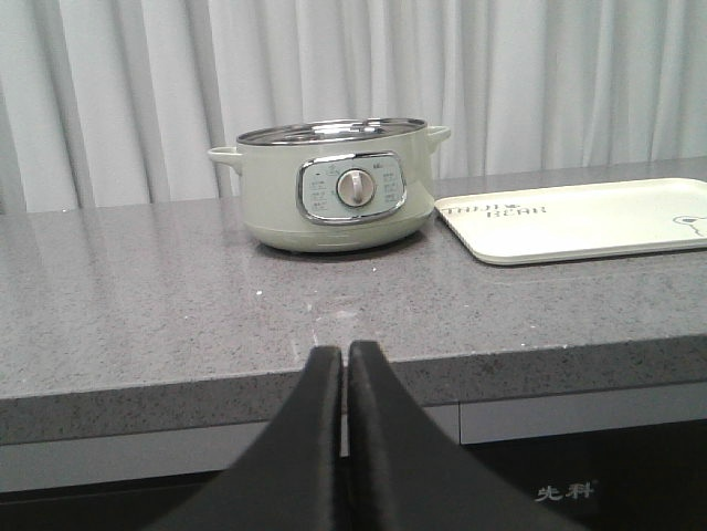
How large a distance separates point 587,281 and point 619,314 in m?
0.069

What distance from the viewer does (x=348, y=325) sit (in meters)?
0.460

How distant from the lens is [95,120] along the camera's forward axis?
0.965m

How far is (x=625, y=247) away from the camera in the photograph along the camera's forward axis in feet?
1.812

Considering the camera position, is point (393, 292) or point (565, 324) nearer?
point (565, 324)

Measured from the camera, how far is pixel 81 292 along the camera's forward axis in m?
0.590

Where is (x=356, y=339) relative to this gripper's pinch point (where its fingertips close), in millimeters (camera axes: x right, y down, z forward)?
(12, 49, 318)

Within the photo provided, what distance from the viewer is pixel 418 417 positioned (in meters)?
0.086

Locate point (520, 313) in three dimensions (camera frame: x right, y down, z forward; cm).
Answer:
(15.0, 6.1, 45.7)

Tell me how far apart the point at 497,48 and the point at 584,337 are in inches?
27.06

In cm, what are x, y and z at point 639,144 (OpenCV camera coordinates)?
(55.4, -18.0, 102.6)

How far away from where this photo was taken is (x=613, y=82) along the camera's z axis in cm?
98.2

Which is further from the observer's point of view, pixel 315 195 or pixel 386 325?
pixel 315 195

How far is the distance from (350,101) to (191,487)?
72.4cm

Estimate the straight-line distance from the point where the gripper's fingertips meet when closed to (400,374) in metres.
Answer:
0.295

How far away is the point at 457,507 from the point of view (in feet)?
0.202

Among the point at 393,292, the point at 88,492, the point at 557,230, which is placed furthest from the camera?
the point at 557,230

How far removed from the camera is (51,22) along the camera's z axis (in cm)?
93.5

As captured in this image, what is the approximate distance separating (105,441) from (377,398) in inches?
15.56

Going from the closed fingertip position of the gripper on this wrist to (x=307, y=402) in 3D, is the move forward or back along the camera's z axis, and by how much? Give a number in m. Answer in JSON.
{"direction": "back", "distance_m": 0.031}

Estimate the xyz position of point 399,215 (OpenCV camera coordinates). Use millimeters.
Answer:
(65, -29, 613)

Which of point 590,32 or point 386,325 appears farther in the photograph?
point 590,32

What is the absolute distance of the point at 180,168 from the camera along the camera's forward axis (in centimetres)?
99.4

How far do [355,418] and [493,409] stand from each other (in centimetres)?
35.6

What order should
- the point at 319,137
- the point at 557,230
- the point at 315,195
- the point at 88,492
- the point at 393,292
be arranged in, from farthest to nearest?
the point at 319,137
the point at 557,230
the point at 315,195
the point at 393,292
the point at 88,492

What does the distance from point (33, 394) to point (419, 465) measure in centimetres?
40.9

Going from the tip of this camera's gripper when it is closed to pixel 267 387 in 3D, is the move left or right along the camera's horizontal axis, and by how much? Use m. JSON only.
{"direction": "left", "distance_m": 0.055}
